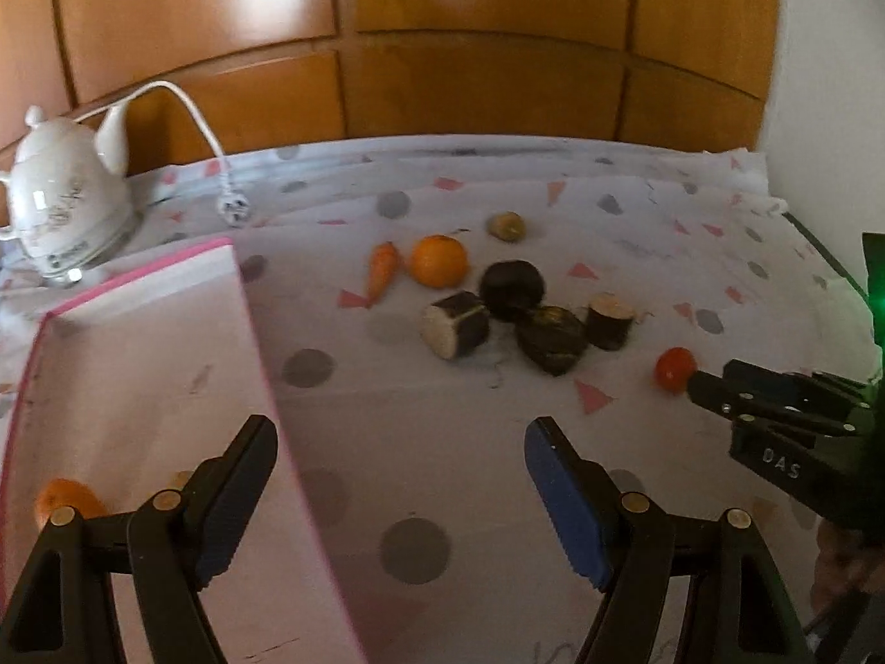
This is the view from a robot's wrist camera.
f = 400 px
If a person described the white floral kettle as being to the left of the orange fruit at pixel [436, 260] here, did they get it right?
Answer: Yes.
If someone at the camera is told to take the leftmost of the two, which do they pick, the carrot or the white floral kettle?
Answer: The white floral kettle.
